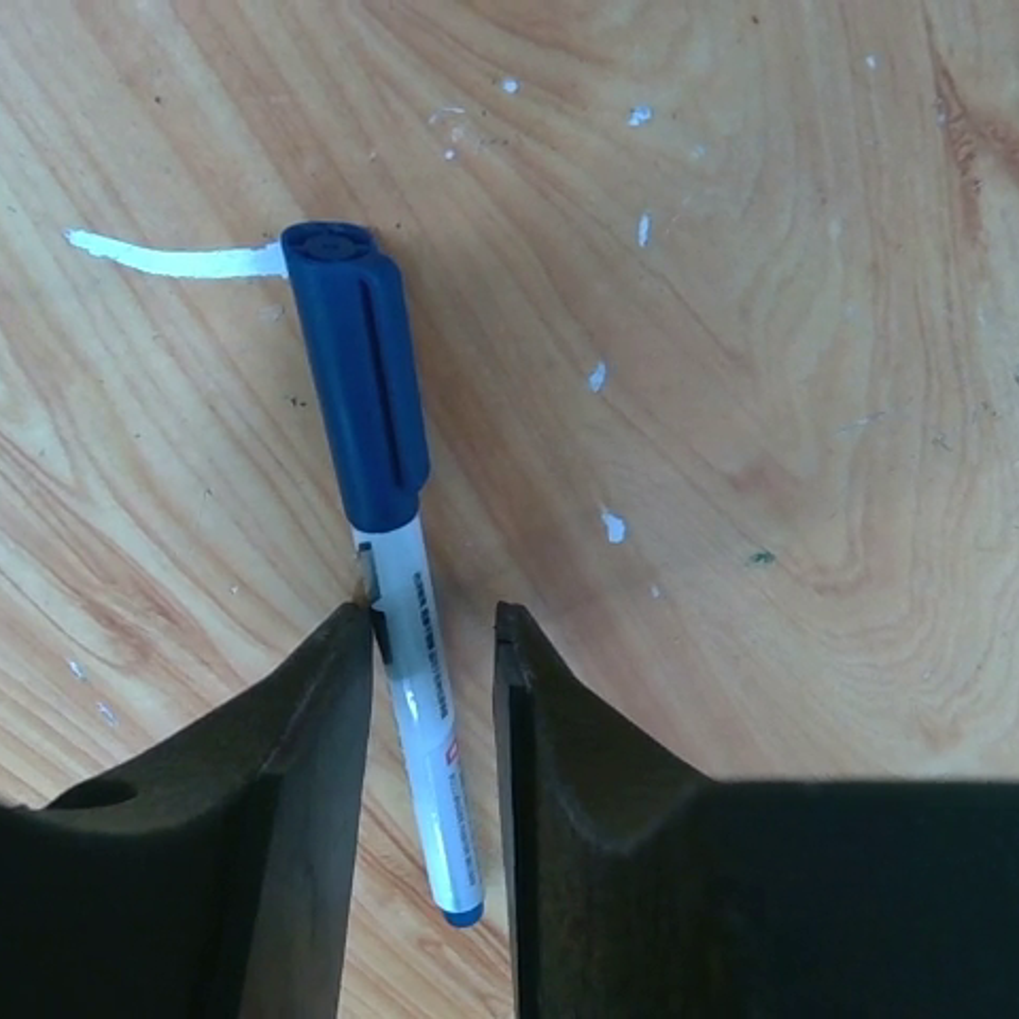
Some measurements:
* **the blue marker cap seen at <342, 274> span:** 4.2 cm
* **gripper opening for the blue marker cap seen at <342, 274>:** 1.3 cm
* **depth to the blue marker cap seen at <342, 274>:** 11.0 cm
